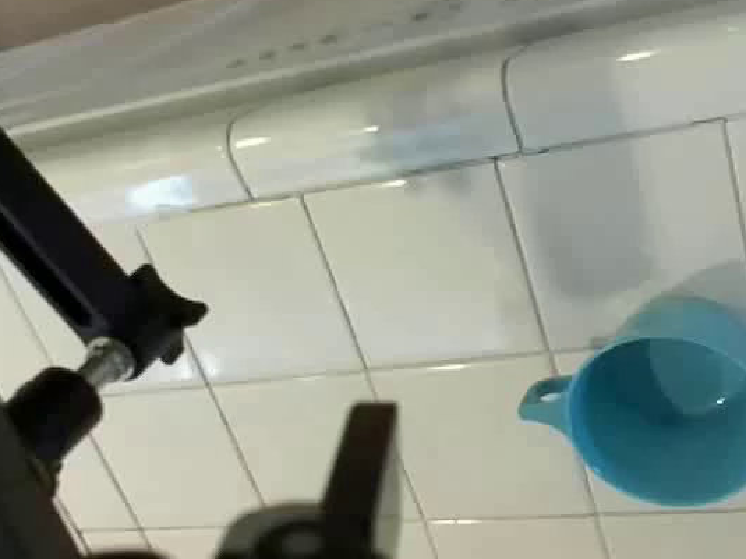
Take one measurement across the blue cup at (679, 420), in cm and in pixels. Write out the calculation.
Physical span ≈ 9.6 cm
Edge pixels: (618, 333), (731, 494)
Apparent span = √((731 − 618)² + (494 − 333)²) = 197 px
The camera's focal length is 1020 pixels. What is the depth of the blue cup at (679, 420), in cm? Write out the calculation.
Depth = focal length × physical span / apparent span = 1020 × 9.6 / 197 = 49.7 cm
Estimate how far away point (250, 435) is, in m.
0.63
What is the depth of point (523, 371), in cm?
54.4
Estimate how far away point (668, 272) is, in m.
0.49
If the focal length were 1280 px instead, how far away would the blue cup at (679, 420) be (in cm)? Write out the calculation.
Depth = focal length × physical span / apparent span = 1280 × 9.6 / 197 = 62.4 cm
